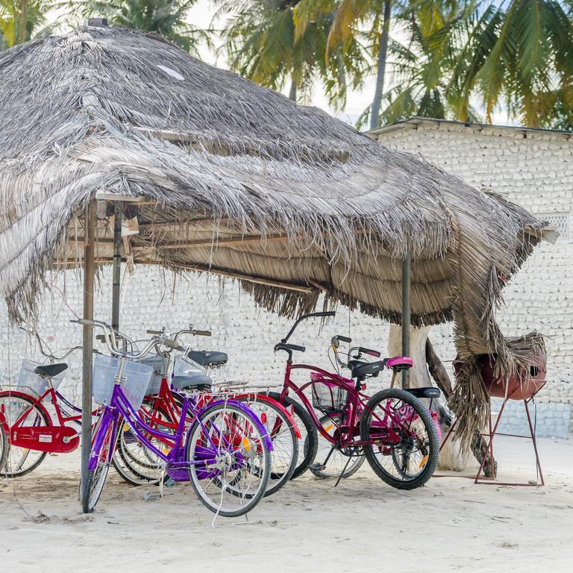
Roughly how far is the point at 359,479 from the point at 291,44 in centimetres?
1513

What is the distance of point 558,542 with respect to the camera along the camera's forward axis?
14.8 feet

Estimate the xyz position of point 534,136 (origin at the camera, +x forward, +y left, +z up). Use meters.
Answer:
(10.55, -3.07, 1.85)

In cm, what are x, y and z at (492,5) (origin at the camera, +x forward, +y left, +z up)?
(1758, -426, 580)

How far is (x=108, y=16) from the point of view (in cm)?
2269

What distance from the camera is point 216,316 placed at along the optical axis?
11688mm

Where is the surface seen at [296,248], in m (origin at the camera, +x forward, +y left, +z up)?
(7.23, -0.09, 0.33)

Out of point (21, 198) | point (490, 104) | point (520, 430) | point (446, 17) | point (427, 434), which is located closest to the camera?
point (21, 198)

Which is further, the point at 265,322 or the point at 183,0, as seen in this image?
the point at 183,0

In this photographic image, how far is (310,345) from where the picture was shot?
1119 cm

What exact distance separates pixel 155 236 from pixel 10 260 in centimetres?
253

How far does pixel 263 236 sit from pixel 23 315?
133 cm

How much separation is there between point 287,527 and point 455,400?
2050 mm

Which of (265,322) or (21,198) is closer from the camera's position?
(21,198)

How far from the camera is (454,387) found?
20.8 feet

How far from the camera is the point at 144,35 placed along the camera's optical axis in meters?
7.05

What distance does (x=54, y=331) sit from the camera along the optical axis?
12773 millimetres

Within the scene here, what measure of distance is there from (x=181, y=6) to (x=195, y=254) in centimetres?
1706

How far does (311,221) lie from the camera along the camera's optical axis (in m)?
5.00

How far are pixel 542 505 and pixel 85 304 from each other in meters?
3.23

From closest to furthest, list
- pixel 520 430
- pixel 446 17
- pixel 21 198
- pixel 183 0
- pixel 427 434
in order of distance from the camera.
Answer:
pixel 21 198 → pixel 427 434 → pixel 520 430 → pixel 446 17 → pixel 183 0

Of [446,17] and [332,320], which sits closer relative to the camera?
[332,320]

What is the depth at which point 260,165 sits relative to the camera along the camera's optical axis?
17.7ft
